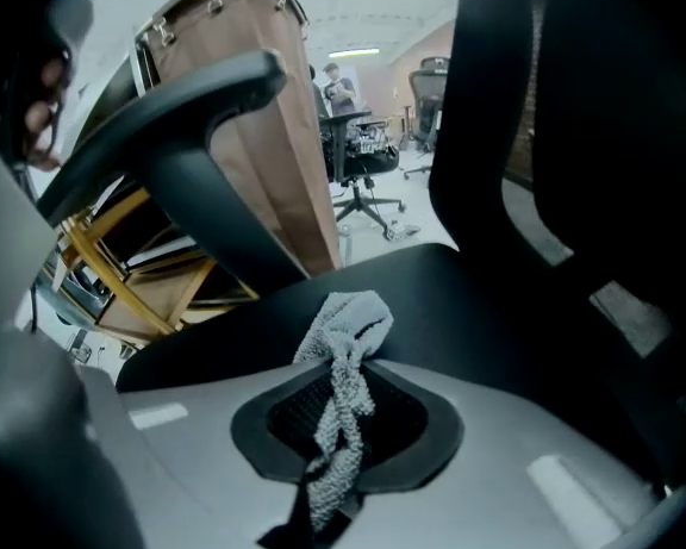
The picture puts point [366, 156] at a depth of 81 cm.
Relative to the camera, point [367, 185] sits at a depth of 108 cm.
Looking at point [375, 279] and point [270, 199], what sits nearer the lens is point [375, 279].
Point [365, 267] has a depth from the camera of 17 cm.
